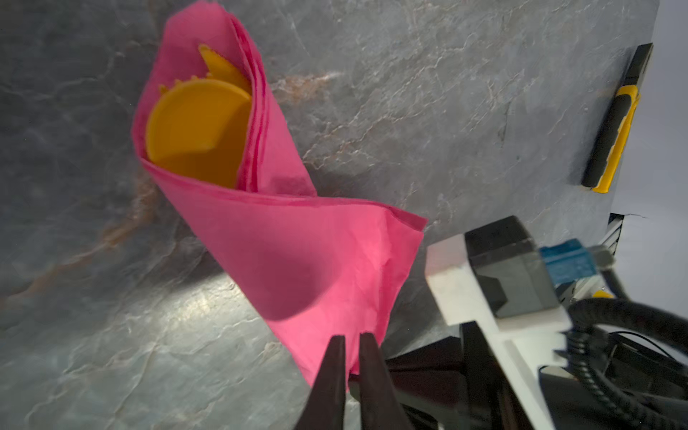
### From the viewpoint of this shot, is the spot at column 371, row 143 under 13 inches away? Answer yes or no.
Yes

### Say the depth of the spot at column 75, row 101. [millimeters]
81 millimeters

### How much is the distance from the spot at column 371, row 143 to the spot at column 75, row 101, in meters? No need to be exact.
0.12 meters

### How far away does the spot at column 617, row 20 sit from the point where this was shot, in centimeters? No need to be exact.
27 centimeters

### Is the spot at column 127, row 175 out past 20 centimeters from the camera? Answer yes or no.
No

